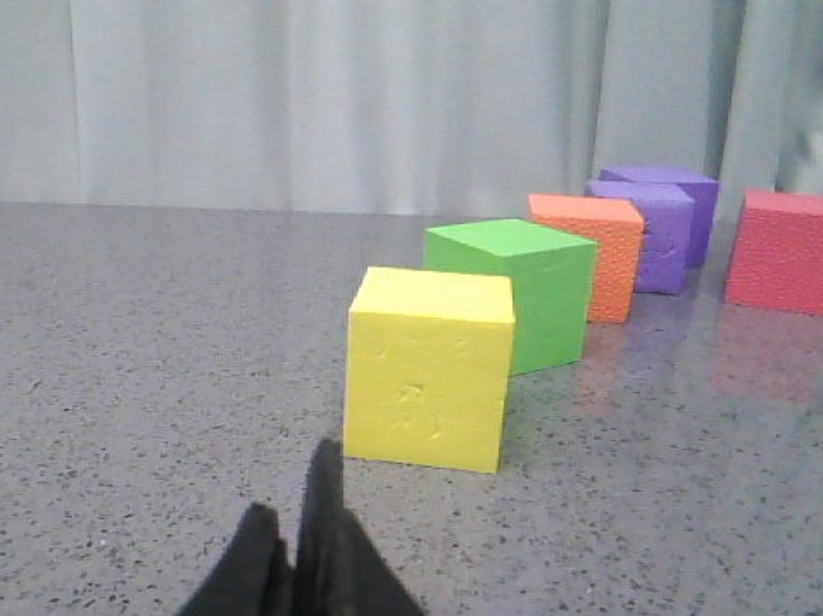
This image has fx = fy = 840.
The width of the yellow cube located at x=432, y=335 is 5.9 cm.
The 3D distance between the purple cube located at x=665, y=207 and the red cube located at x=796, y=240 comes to 7.5 cm.
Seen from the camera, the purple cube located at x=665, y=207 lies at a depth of 52.2 cm.
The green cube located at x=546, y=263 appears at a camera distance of 39.9 cm.
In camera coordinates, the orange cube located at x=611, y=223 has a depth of 46.8 cm.
